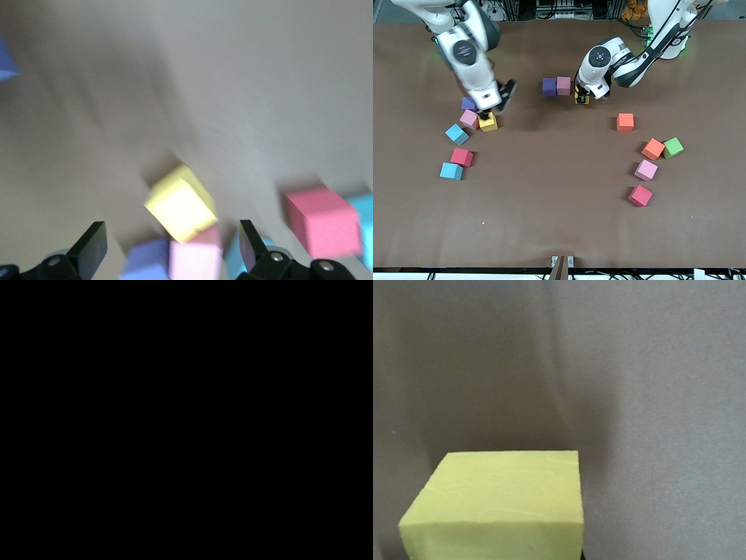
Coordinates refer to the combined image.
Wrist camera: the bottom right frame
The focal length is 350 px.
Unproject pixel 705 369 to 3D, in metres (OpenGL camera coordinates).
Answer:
(0.065, 0.022, -0.164)

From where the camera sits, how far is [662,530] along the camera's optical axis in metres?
0.183

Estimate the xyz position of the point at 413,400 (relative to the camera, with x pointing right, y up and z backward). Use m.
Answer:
(-0.078, 0.011, -0.180)

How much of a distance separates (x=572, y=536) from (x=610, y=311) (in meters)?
0.101

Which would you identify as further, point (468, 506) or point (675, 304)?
point (675, 304)

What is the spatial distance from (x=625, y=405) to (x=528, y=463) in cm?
5.5

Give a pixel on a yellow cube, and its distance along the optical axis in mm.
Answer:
(499, 544), 117 mm

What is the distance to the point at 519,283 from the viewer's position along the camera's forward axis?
16.3 centimetres

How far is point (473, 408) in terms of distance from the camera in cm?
17.8

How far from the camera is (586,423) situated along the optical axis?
0.572 ft

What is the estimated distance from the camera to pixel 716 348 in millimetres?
162

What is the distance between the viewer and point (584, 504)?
18.4 centimetres

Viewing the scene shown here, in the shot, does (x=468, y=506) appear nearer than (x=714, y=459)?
Yes

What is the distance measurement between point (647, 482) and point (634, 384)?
5.0cm

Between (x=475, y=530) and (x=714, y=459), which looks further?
(x=714, y=459)

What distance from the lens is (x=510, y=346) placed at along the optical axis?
6.66 inches

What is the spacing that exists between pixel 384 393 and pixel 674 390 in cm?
14.8

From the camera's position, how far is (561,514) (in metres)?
0.117
